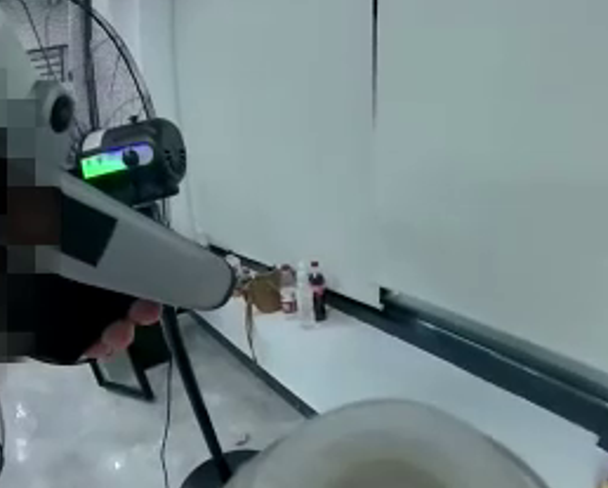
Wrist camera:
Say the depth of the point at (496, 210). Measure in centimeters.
75.6
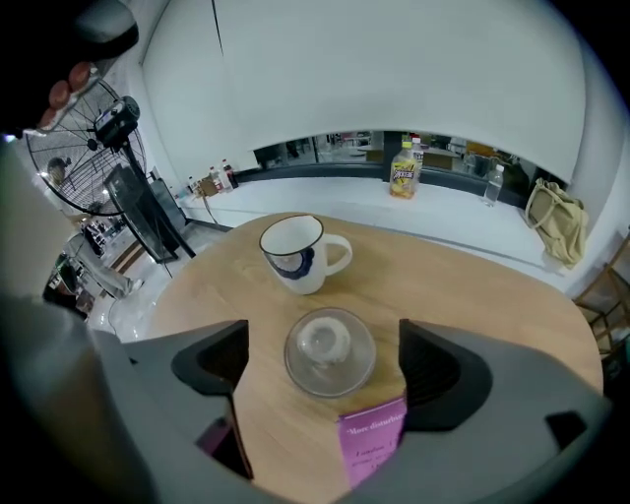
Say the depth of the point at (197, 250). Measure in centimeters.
127.5
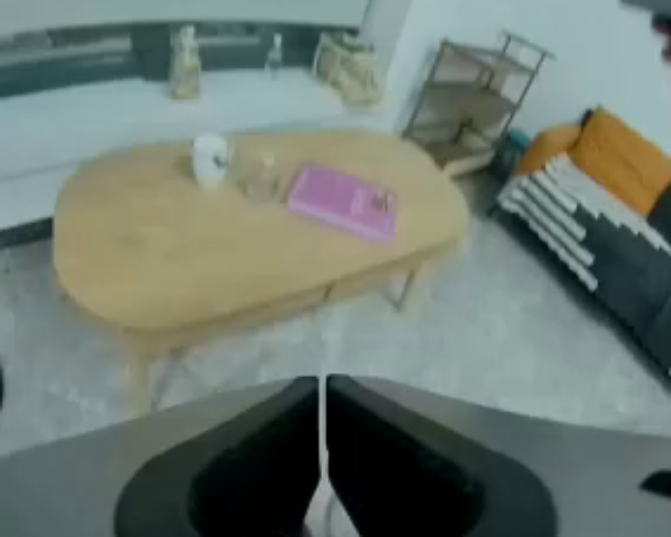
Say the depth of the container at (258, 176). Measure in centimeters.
73.3
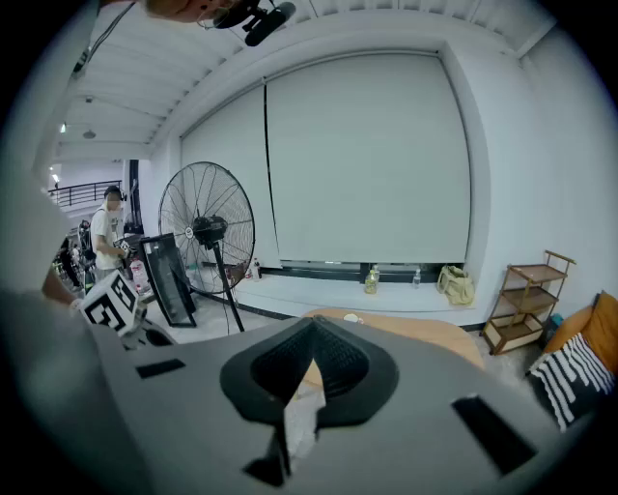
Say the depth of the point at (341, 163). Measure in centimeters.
106.8
